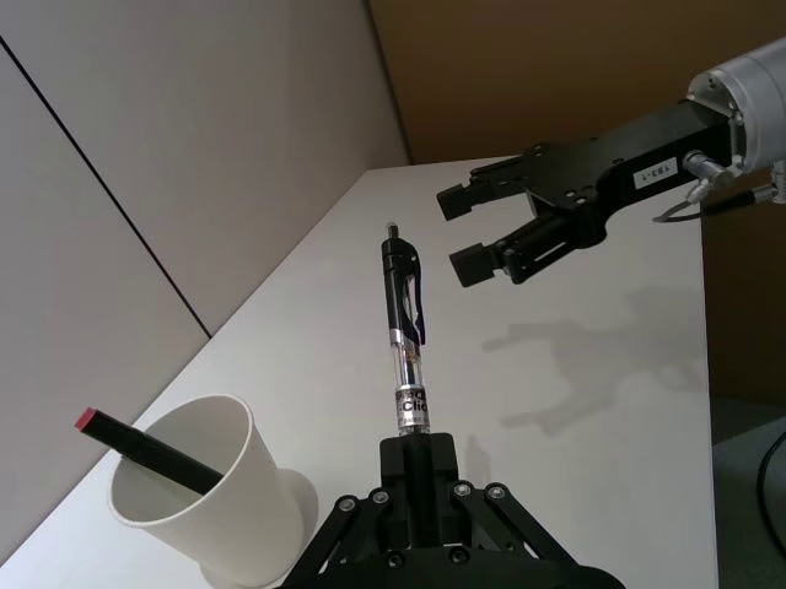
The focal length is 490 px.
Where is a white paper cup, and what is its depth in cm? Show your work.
Pixel: (241, 530)
Edges: (184, 553), (254, 427)
Span in the image = sqrt((254 - 184)^2 + (553 - 427)^2) = 144 px
Physical span ≈ 7.8 cm
Distance = focal length * physical span / span in the image = 490 * 7.8 / 144 = 26.5 cm
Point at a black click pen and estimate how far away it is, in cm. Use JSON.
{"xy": [399, 257], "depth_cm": 19.6}
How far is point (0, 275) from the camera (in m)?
0.374
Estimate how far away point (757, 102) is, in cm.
22.3
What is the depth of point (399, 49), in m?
0.771
